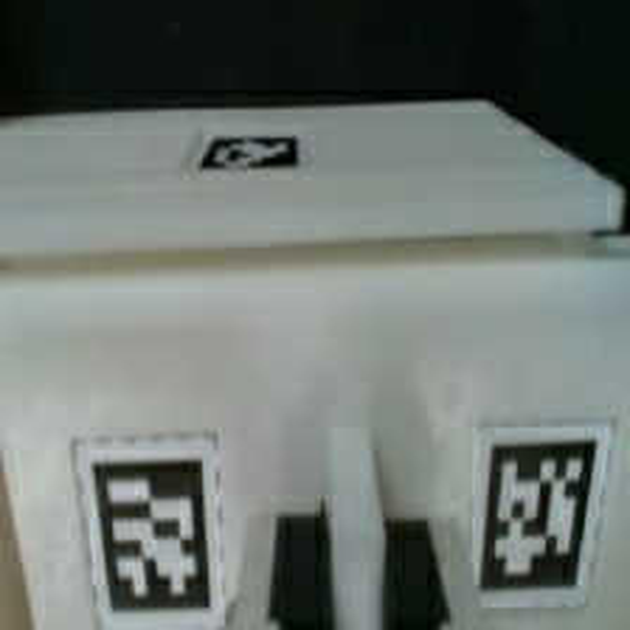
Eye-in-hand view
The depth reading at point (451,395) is 4.1 inches.
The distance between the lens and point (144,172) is 3.3 inches.
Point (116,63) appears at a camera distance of 4.7 inches.
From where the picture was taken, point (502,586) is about 4.6 inches away.
